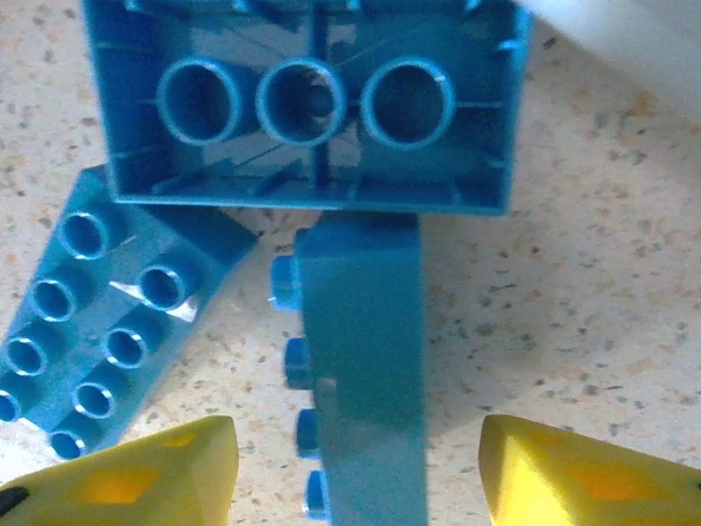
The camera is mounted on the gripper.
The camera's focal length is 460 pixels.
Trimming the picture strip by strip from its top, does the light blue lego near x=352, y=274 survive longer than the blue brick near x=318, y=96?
yes
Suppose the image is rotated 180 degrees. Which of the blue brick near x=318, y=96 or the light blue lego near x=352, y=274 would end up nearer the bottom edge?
the blue brick
